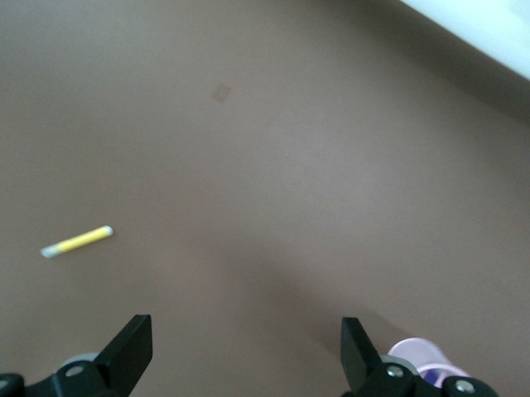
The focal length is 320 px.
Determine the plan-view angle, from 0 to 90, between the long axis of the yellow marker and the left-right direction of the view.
Approximately 18°

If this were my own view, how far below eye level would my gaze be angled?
Approximately 79°

